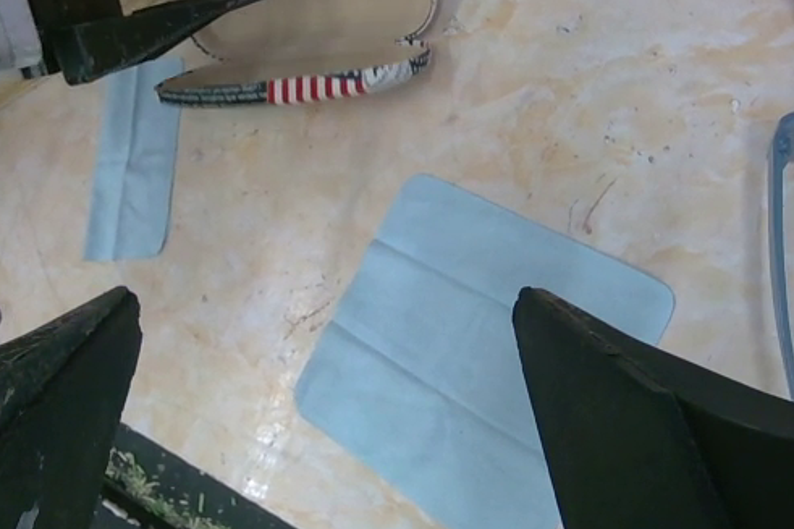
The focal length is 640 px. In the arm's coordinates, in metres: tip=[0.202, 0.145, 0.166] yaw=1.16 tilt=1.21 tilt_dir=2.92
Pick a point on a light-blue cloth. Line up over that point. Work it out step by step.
Light-blue cloth: pixel (409, 380)
Where the gripper would land: (491, 350)
Gap right in the image ≈ -0.040 m
Gap up in the image ≈ -0.013 m
Image right, in the arm's axes = (cos(yaw), sin(yaw)) = (cos(1.16), sin(1.16)) = (0.399, 0.917)
Image up, in the arm's axes = (-sin(yaw), cos(yaw)) = (-0.917, 0.399)
Move = gap right * image right + gap up * image up = -0.040 * (0.399, 0.917) + (-0.013) * (-0.917, 0.399) = (-0.004, -0.042) m
Target = tip + move = (0.202, 0.145) + (-0.004, -0.042) = (0.198, 0.103) m
Distance to move = sqrt((-0.004)^2 + (-0.042)^2) = 0.042 m
Lined up before moving (within 0.02 m)? 0.042 >= 0.02, so no
